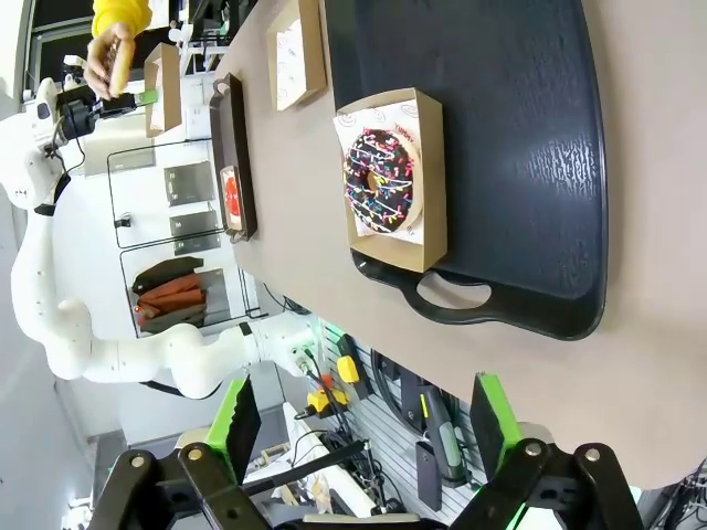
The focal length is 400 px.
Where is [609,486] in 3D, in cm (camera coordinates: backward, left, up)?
(-7.0, -5.9, -4.9)

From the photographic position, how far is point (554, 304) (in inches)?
9.60

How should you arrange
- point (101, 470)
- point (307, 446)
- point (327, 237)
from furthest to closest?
1. point (101, 470)
2. point (307, 446)
3. point (327, 237)

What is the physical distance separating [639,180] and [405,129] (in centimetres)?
18.6

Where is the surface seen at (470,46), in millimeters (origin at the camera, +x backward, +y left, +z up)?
(-259, -87, 172)

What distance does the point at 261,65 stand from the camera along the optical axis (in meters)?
0.667

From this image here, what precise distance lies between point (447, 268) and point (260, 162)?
1.795ft

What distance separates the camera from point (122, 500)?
0.070 metres

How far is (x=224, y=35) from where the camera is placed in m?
2.659

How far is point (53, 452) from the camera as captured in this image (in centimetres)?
248.5

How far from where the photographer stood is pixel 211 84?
12.653ft

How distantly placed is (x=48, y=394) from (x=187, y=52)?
3230 mm

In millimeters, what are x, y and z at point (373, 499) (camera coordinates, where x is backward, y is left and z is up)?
(-881, -48, -556)

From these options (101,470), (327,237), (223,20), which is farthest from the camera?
(101,470)

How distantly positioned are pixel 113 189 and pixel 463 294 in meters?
4.193

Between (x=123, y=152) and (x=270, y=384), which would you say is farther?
(x=270, y=384)

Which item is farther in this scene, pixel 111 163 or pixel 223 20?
pixel 111 163

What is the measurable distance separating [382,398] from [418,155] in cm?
59.1

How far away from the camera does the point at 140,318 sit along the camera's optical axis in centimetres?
360.5

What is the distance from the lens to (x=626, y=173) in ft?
0.615

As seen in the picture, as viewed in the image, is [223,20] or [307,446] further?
[223,20]

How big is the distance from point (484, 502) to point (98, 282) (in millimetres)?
4357

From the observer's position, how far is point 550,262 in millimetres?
247
